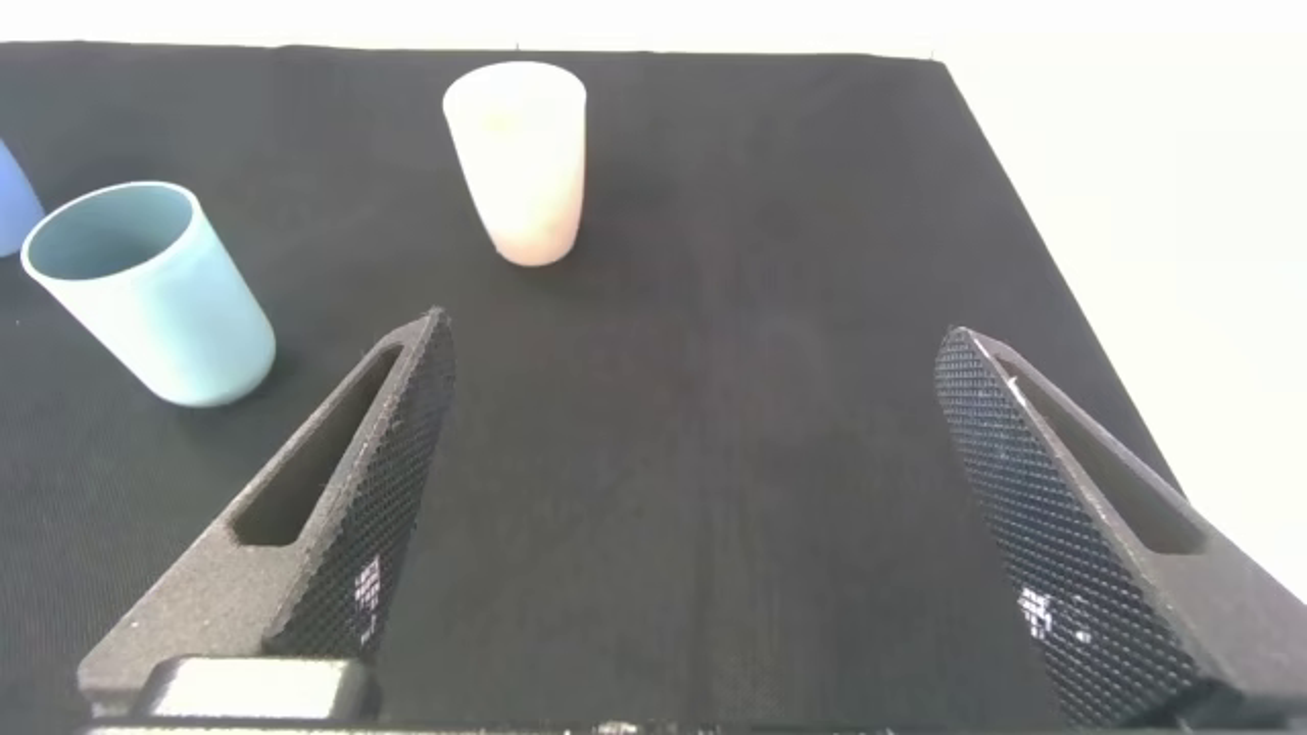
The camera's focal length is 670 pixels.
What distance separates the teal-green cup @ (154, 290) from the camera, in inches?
Roughly 11.5 in
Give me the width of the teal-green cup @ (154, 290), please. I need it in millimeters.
Roughly 74 mm
